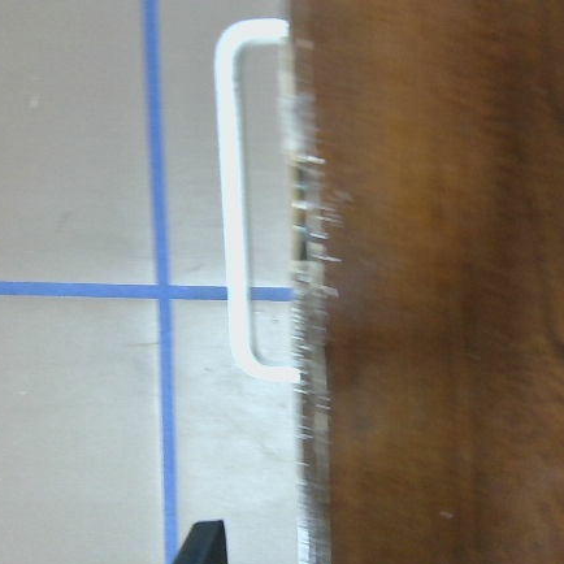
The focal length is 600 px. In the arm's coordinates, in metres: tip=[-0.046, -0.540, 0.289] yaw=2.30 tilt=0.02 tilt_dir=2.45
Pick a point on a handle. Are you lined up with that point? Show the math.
Handle: pixel (268, 31)
Spot straight below the gripper: (387, 433)
Error right in the image ≈ -0.067 m
Error up in the image ≈ 0.225 m
Image right, in the arm's axes = (cos(yaw), sin(yaw)) = (cos(2.30), sin(2.30)) = (-0.666, 0.746)
Image up, in the arm's axes = (-sin(yaw), cos(yaw)) = (-0.746, -0.666)
Move = error right × image right + error up × image up = -0.067 × (-0.666, 0.746) + 0.225 × (-0.746, -0.666) = (-0.123, -0.200) m
Goal = tip + move = (-0.046, -0.540) + (-0.123, -0.200) = (-0.169, -0.740) m
Length of the move = √((-0.123)² + (-0.200)²) = 0.235 m
Lined up (within 0.02 m)? 0.235 ≥ 0.02, so no
